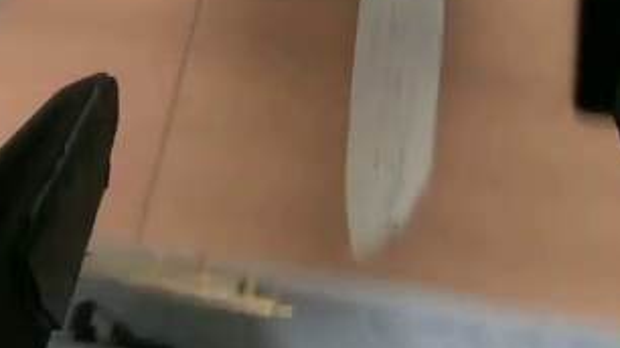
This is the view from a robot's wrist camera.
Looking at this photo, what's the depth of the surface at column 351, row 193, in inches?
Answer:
That's 12.0 in.
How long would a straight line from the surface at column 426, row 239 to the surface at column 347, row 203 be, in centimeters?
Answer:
About 3.9 cm.
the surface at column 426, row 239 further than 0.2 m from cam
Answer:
Yes.
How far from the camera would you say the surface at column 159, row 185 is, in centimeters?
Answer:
Close to 31.5 cm.
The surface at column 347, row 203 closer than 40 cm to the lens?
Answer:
Yes.
